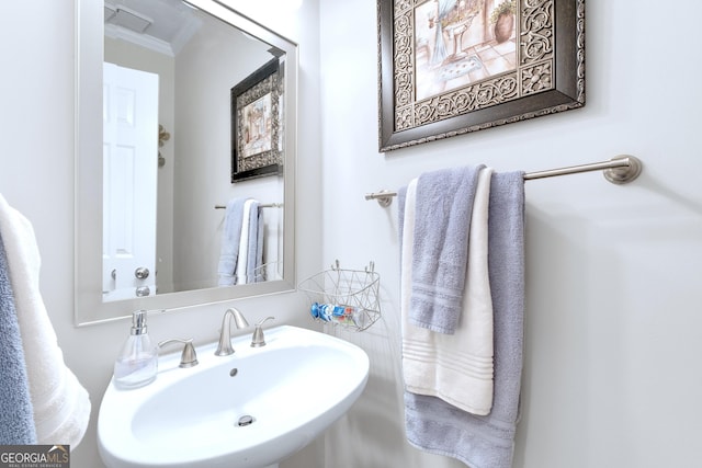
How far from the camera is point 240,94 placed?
3.70 feet

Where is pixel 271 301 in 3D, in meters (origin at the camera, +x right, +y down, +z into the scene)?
(-0.29, 0.25, 1.16)

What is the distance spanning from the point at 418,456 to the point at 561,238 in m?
0.80

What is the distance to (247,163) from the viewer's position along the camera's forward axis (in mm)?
1148

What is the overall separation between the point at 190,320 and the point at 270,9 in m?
1.14

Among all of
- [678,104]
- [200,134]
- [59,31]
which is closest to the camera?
[678,104]

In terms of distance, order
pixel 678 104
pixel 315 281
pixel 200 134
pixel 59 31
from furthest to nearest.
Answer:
1. pixel 315 281
2. pixel 200 134
3. pixel 59 31
4. pixel 678 104

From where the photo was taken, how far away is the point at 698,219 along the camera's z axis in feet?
1.97

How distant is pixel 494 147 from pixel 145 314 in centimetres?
101

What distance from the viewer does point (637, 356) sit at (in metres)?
0.66

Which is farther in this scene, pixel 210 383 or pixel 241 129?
pixel 241 129

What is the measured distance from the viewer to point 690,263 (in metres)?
0.61

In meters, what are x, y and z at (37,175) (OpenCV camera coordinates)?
(-0.72, -0.13, 0.72)

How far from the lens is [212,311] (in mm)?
1000

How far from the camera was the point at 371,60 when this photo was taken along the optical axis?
44.4 inches

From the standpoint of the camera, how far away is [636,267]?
2.17ft

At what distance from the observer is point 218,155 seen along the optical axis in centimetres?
108

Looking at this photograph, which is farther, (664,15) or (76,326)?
(76,326)

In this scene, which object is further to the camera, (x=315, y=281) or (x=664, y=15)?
(x=315, y=281)

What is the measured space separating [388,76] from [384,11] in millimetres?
226

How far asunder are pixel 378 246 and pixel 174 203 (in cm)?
67

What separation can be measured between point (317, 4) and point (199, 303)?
1271mm

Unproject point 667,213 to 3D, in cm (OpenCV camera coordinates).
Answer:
(63, -4, 63)
